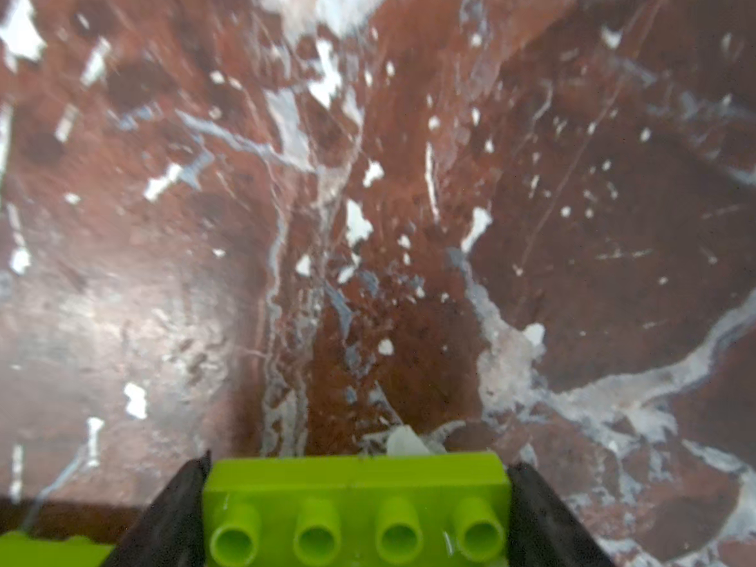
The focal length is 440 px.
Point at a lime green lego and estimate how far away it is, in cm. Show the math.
Position in the image: (331, 535)
Edges: (205, 535), (505, 535)
Size in pixels = 505 - 205 = 300 px
Actual size ≈ 5.6 cm
Depth = focal length · actual size / size in pixels = 440 · 5.6 / 300 = 8.2 cm
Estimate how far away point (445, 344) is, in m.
0.107
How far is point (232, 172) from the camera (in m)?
0.099
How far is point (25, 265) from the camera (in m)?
0.101
